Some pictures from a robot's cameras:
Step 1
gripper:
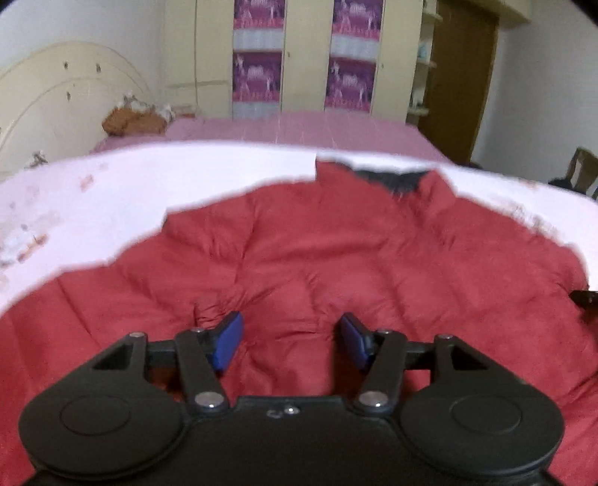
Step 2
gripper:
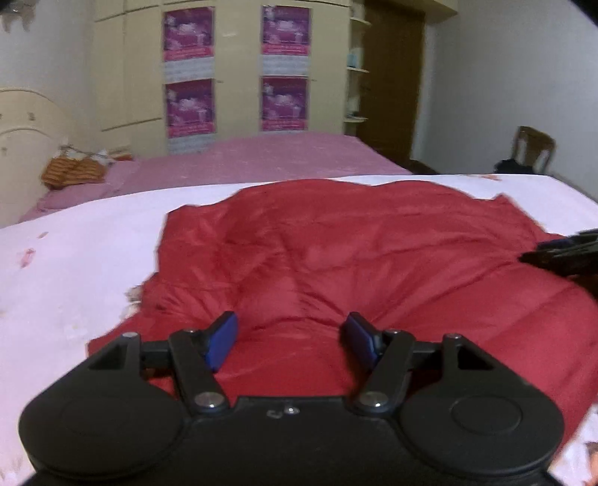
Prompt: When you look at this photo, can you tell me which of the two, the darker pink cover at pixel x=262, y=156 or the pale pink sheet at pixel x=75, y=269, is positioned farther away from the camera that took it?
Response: The darker pink cover is farther.

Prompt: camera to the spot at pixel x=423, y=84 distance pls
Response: It's about 2.58 metres away.

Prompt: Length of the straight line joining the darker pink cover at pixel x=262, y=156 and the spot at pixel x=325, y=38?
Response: Around 1.39 metres, point to point.

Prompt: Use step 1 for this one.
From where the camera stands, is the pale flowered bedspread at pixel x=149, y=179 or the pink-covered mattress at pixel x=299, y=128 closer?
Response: The nearer one is the pale flowered bedspread.

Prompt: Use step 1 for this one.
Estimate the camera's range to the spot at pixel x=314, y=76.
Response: Somewhere near 1.86 metres.

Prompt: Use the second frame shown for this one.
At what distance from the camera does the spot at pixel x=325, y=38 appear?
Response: Estimated at 1.76 metres.

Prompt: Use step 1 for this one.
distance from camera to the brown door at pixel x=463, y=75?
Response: Looks like 2.08 metres.

